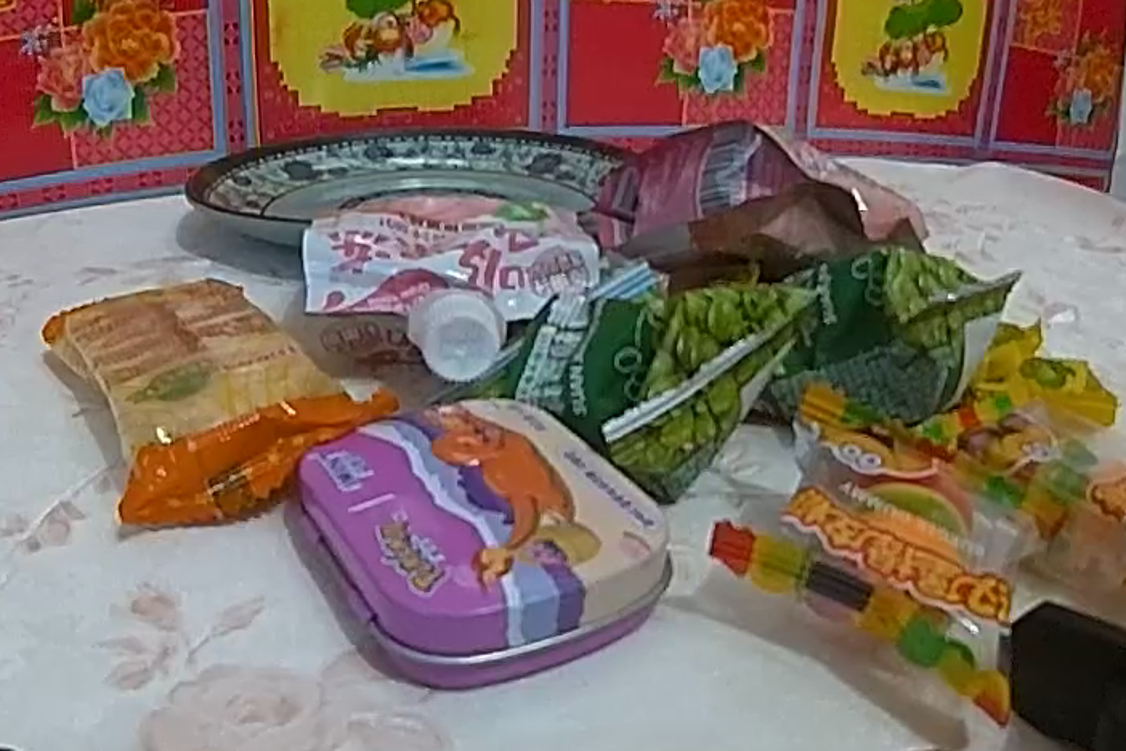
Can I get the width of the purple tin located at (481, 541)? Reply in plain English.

Around 49 millimetres, I'd say.

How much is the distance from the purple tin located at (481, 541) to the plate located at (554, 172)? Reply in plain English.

288 millimetres

